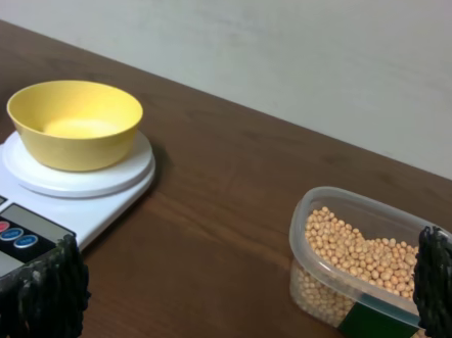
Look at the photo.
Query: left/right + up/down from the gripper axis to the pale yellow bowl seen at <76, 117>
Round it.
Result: 18 centimetres left / 4 centimetres down
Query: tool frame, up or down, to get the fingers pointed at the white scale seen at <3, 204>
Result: down
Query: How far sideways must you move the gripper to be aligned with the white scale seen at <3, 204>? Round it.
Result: 21 centimetres left
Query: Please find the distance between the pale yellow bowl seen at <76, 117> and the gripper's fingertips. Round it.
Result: 33 centimetres
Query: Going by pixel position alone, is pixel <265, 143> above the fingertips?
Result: yes
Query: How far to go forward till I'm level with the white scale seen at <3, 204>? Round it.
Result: 16 centimetres
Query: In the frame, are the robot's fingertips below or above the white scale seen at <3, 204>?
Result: below
